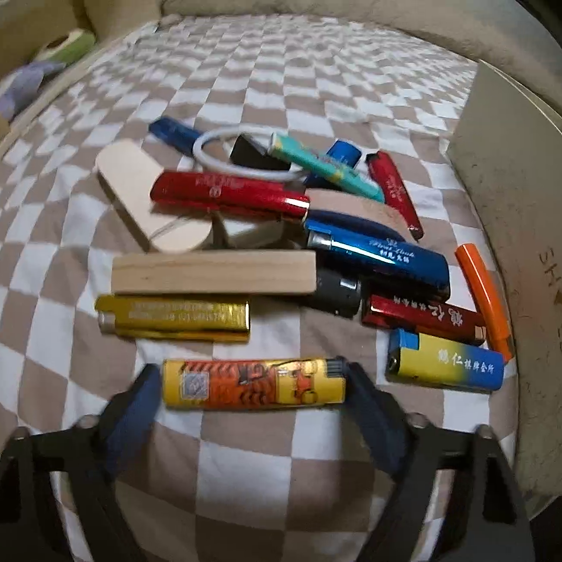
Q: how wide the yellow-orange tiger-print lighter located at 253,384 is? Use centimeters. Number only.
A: 2.1
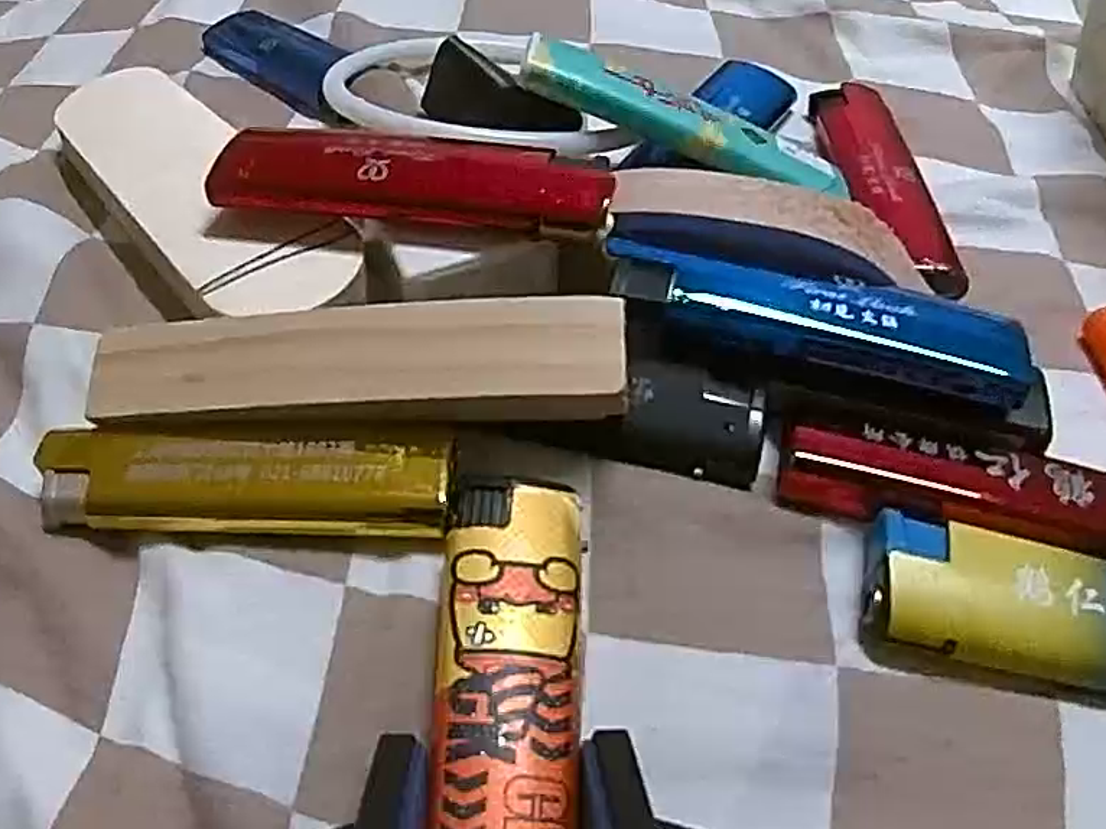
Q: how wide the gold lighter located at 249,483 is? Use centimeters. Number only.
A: 1.7
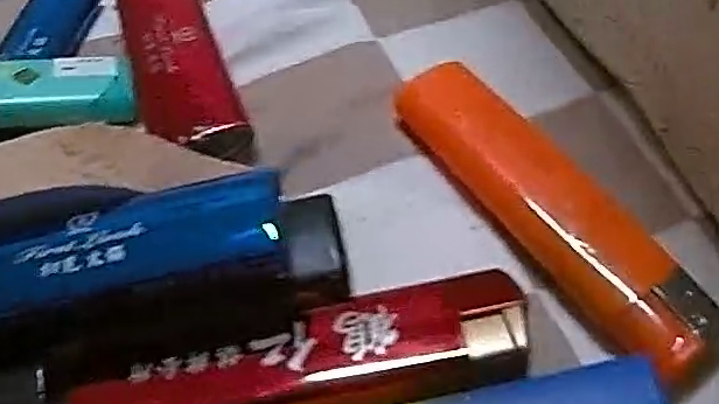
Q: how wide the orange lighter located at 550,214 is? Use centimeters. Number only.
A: 2.0
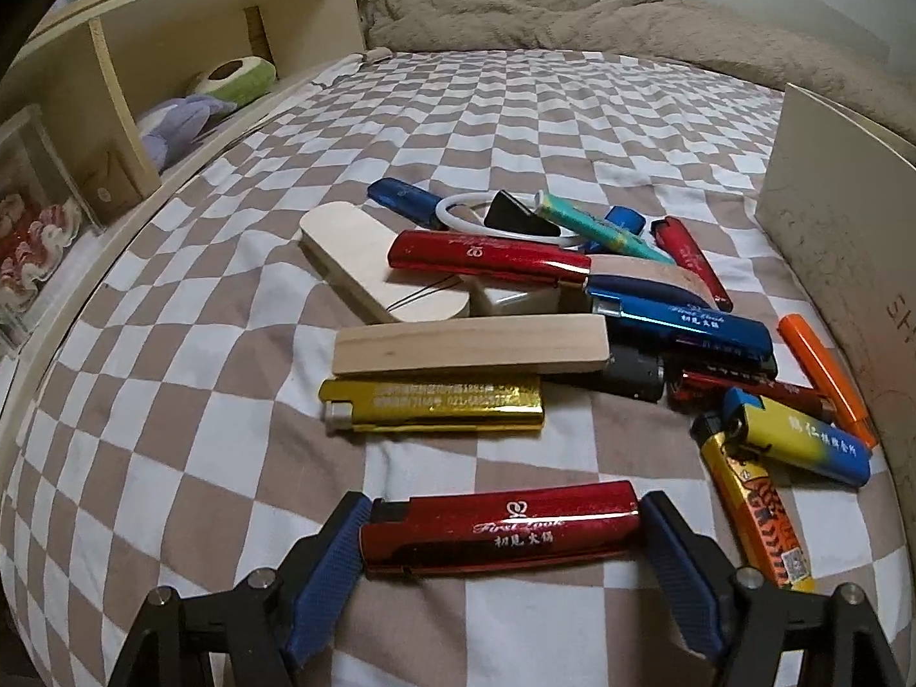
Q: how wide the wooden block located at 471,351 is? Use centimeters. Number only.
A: 2.0
